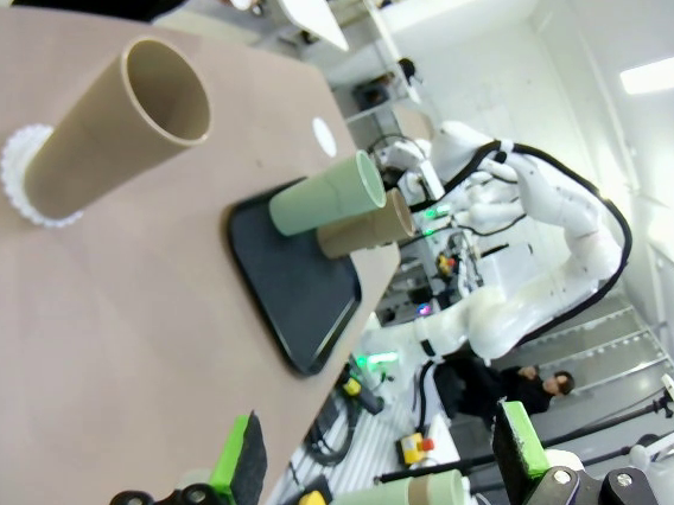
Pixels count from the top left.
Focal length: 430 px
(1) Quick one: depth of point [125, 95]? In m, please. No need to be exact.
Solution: 0.2m.
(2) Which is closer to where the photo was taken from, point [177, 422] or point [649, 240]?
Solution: Point [177, 422].
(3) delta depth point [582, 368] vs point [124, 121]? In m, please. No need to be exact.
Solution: 3.7m.
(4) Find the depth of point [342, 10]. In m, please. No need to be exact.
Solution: 3.4m.
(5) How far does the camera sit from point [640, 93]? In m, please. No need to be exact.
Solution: 2.8m.
